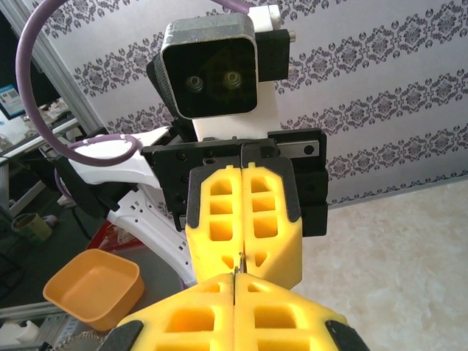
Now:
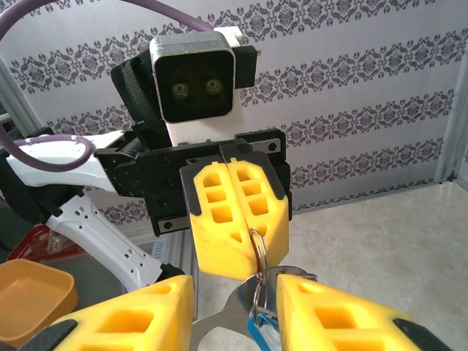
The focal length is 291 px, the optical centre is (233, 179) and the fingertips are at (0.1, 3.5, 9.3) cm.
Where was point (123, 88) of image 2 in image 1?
[157, 83]
